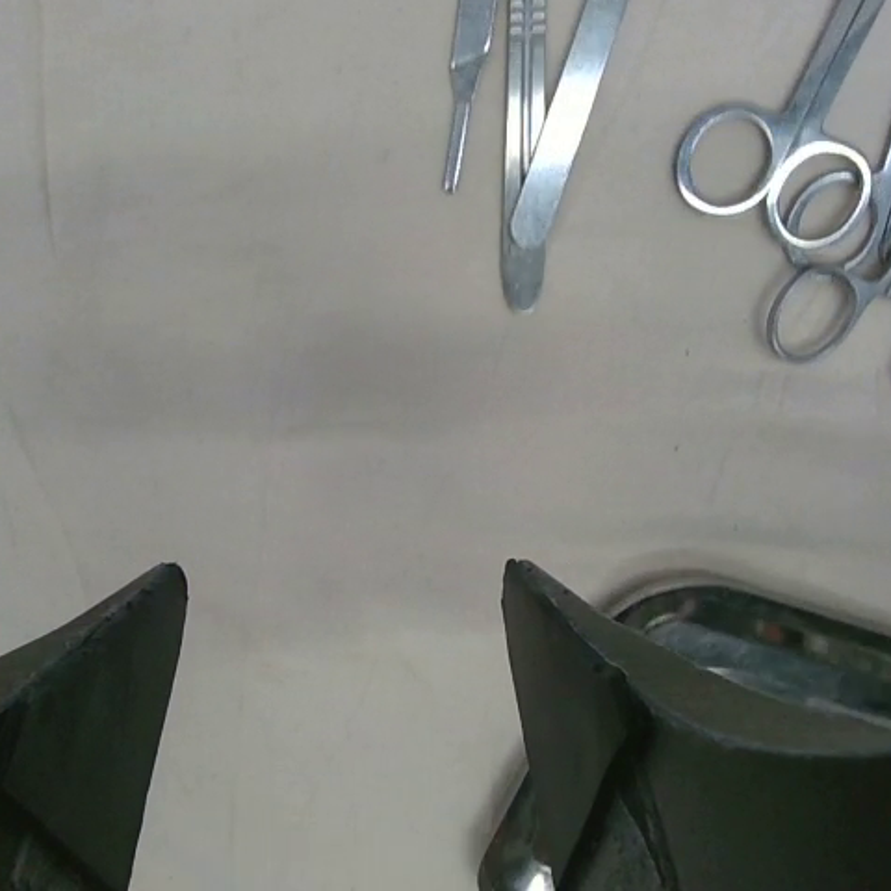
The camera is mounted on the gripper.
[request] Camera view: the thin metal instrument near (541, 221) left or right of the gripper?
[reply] Should be right.
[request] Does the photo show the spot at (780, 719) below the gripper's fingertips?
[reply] Yes.
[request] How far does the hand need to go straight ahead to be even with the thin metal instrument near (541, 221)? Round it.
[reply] 10 cm from the fingertips.
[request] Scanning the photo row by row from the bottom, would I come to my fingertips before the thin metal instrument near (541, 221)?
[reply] Yes.
